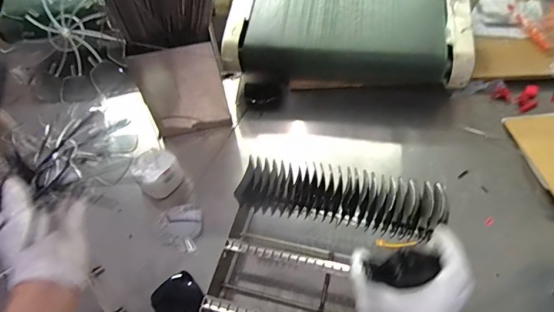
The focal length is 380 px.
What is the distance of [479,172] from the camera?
67.9 cm

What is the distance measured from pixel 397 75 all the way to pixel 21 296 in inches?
28.04

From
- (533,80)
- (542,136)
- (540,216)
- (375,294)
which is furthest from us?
(533,80)

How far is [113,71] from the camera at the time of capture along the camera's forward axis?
93.0 centimetres

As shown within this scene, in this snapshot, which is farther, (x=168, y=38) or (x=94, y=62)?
(x=94, y=62)

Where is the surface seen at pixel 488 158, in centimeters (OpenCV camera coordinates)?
(38.3, 0.5, 69.6)

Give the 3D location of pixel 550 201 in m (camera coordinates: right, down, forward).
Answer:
(0.448, 0.074, 0.629)

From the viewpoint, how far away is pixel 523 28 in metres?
0.88

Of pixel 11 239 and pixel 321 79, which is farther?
pixel 321 79

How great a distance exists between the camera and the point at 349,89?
2.727 feet

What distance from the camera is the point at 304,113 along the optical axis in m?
0.86

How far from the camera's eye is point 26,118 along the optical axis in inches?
34.54

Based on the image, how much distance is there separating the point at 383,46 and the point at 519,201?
1.206 ft

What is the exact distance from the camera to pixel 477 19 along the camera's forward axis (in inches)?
36.69

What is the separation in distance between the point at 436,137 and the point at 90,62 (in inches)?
30.82

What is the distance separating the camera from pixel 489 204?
0.64 m

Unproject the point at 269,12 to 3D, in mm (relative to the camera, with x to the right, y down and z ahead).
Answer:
(-16, -308, 825)

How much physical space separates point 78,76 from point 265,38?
0.46 m

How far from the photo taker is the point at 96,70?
2.998ft

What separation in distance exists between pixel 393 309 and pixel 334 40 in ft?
1.94

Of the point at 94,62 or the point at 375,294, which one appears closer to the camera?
the point at 375,294

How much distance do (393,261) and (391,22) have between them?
0.59 m

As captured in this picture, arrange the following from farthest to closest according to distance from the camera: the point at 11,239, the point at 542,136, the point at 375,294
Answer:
the point at 542,136 > the point at 11,239 > the point at 375,294
